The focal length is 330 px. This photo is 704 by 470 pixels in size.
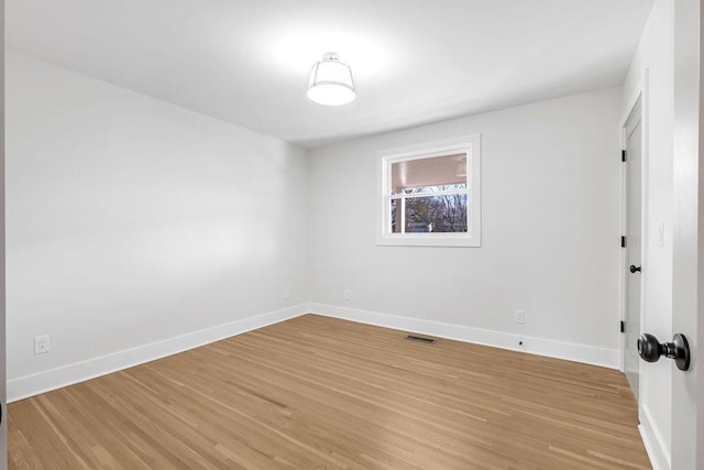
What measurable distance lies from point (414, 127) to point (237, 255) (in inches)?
108

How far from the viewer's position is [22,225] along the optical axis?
2.50 meters

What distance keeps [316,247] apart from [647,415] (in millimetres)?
4029

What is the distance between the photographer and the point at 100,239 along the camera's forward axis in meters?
2.93

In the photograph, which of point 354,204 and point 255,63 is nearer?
point 255,63

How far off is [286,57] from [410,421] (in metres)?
2.74

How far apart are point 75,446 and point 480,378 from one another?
283 centimetres

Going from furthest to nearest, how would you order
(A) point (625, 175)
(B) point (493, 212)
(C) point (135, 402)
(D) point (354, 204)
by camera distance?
(D) point (354, 204) → (B) point (493, 212) → (A) point (625, 175) → (C) point (135, 402)

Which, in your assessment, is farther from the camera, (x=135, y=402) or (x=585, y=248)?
(x=585, y=248)

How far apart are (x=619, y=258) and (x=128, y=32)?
4.26 metres

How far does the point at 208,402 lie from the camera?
2.41 m

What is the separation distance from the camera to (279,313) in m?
4.65

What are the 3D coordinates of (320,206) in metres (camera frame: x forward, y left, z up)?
(5.11, 0.48, 0.44)

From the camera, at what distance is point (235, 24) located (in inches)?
84.0

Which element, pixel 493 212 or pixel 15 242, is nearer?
pixel 15 242

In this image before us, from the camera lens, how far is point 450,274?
3.91m

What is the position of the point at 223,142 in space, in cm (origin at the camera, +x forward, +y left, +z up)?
(398, 154, 111)

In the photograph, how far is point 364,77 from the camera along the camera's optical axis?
2.85 m

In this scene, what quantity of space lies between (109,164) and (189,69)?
1.15 m

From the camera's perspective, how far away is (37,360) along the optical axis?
8.47 ft

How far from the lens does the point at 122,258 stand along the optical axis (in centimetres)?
307

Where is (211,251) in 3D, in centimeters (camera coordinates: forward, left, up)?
(383, 162, -19)

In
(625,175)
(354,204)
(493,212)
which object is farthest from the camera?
(354,204)
